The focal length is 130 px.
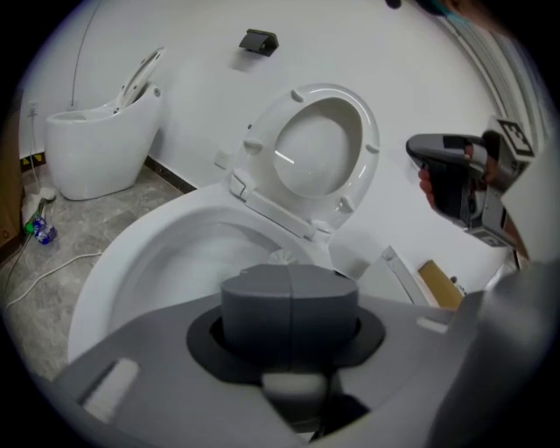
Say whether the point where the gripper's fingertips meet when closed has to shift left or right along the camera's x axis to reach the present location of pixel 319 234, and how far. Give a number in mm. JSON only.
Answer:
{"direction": "right", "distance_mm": 94}

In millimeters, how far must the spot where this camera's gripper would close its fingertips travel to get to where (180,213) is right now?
201

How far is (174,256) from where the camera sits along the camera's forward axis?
21.9 centimetres

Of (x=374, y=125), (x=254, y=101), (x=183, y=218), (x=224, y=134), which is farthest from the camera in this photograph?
(x=224, y=134)

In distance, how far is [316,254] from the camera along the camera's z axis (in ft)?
1.086

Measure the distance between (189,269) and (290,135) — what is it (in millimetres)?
438

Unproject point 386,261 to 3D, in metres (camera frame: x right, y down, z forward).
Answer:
(0.562, 0.212, 0.591)

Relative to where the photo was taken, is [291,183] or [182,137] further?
[182,137]

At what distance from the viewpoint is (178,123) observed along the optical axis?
0.611m

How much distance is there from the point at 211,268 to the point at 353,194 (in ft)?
1.435

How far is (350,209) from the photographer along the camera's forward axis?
33.6 centimetres

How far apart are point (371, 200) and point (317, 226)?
0.583 meters

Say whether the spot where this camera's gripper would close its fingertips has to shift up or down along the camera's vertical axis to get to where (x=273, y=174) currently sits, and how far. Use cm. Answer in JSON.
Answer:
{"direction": "up", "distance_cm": 17.1}

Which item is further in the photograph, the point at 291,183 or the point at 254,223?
the point at 291,183

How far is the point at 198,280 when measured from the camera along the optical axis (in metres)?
0.284

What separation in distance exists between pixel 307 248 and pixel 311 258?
0.118 feet

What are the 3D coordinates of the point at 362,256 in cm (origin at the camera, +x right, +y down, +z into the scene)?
(58.6, 25.4, 86.3)

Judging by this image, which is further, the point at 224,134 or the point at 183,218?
the point at 224,134

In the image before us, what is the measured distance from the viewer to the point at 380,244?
81.0 centimetres

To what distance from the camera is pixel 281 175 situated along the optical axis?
367mm

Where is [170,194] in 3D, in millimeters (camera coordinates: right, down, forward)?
(-750, -185, 714)

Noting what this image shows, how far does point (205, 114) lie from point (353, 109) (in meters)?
0.800

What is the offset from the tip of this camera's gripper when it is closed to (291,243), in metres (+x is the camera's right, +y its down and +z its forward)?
(0.016, 0.001, 0.221)

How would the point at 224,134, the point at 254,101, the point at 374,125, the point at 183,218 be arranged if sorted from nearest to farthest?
the point at 183,218 < the point at 374,125 < the point at 254,101 < the point at 224,134

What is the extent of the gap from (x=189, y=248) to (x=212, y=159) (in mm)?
653

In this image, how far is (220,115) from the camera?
58.9 cm

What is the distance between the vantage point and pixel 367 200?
2.320 ft
